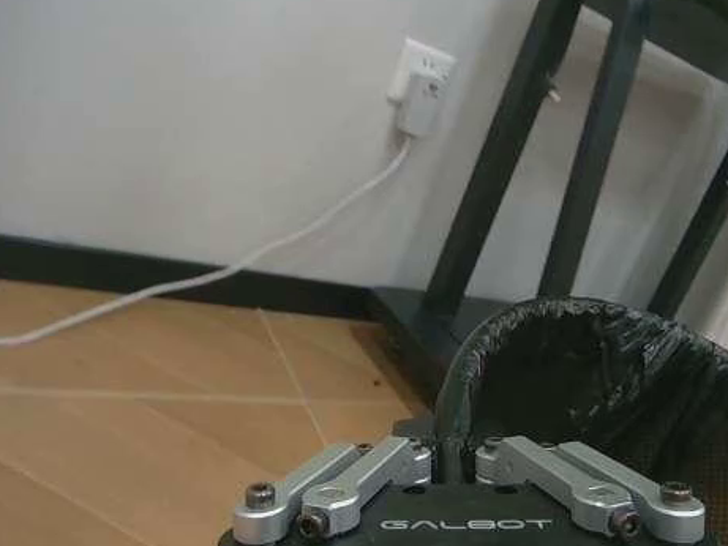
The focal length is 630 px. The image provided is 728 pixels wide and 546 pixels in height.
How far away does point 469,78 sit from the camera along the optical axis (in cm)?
90.5

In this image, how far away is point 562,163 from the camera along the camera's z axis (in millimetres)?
1042

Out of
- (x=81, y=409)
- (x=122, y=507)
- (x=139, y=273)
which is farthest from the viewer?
(x=139, y=273)

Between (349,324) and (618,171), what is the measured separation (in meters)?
0.56

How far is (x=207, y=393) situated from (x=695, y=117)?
98.2cm

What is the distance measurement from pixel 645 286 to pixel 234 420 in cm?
91.7

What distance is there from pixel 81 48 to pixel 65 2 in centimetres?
4.7

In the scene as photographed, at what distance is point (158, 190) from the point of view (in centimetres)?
81.7

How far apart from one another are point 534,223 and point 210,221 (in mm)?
551

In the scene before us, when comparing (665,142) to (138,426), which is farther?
(665,142)

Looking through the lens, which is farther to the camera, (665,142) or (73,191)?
(665,142)

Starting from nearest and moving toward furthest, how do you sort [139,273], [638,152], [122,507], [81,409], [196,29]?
[122,507] → [81,409] → [196,29] → [139,273] → [638,152]

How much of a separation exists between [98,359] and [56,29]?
362 mm

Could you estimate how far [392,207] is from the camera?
0.95 m

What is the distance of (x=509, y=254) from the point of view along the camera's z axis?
1085 mm

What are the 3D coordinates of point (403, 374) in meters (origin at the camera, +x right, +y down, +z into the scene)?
(0.058, 0.148, 0.894)

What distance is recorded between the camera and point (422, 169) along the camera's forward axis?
0.94 meters

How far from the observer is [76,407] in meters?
0.62

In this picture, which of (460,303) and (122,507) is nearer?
(122,507)

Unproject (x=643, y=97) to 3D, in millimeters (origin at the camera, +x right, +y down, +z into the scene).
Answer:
(484, -305, 1043)

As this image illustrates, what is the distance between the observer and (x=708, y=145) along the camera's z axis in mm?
1150

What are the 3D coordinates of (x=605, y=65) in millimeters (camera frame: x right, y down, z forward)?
(269, -231, 674)

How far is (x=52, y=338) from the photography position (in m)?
0.71
